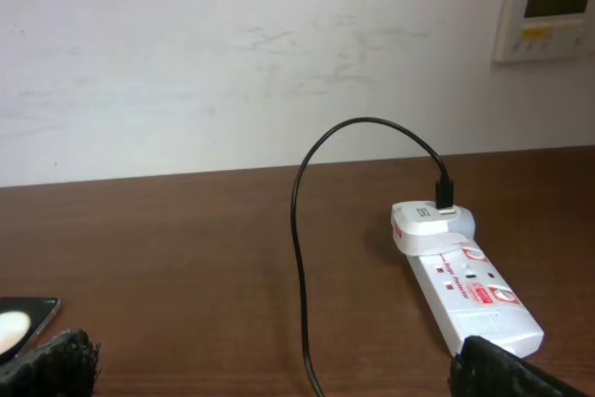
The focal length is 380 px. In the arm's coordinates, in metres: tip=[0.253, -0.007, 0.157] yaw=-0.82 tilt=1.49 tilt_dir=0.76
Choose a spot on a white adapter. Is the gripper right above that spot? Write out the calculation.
White adapter: pixel (431, 221)
Going straight down, the gripper lands: below the image
Gap right in the image ≈ 0.130 m
Gap up in the image ≈ 0.236 m
Image right, in the arm's axes = (cos(yaw), sin(yaw)) = (cos(-0.82), sin(-0.82)) = (0.682, -0.731)
Image up, in the arm's axes = (-sin(yaw), cos(yaw)) = (0.731, 0.682)
Move = gap right · image right + gap up · image up = 0.130 · (0.682, -0.731) + 0.236 · (0.731, 0.682) = (0.261, 0.066) m
Goal = tip + move = (0.253, -0.007) + (0.261, 0.066) = (0.514, 0.059) m
Length of the move = √(0.261² + 0.066²) = 0.269 m
Lined up (within 0.02 m)? 0.269 ≥ 0.02, so no
